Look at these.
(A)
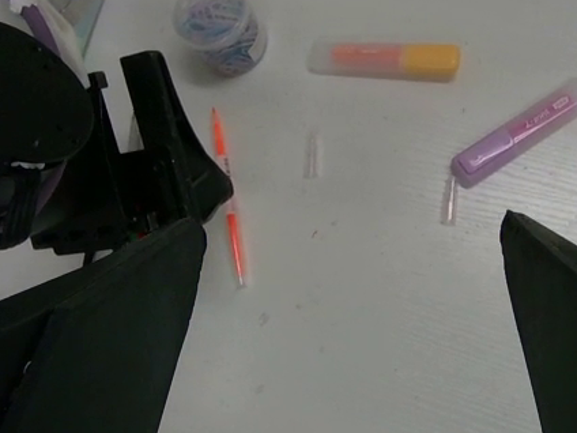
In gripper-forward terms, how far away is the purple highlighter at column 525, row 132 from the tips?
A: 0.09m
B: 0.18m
B
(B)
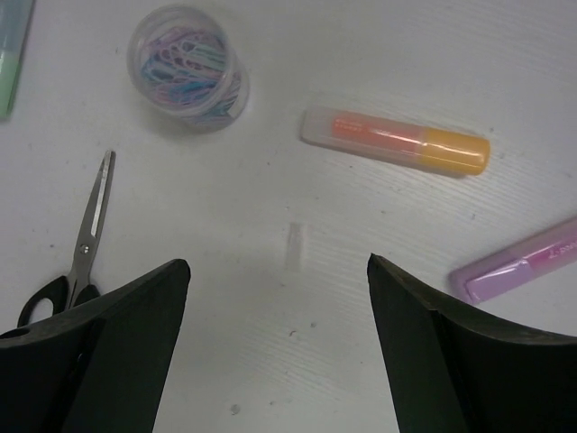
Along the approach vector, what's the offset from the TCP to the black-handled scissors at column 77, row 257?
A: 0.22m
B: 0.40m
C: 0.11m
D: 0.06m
D
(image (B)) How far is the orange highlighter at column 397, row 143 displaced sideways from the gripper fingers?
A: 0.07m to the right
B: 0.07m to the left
A
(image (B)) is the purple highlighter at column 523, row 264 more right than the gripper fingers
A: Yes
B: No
A
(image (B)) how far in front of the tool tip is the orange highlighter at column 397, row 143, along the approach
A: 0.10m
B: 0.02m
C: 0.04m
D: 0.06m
A
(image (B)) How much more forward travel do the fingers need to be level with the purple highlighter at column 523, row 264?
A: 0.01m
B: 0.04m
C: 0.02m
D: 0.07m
B
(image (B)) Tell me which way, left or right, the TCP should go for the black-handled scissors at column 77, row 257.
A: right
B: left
B
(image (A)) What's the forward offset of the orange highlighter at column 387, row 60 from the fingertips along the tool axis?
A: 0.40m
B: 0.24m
B
